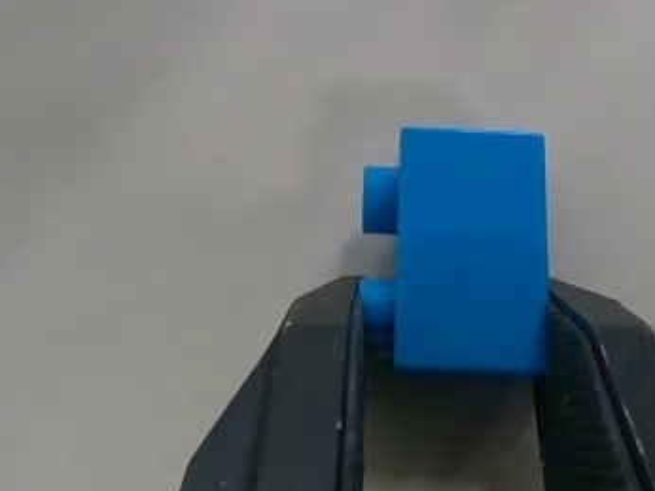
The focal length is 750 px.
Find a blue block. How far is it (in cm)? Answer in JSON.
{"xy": [470, 249], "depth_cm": 8.8}
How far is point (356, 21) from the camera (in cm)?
12.7
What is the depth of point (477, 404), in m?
0.11
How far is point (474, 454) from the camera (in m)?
0.10
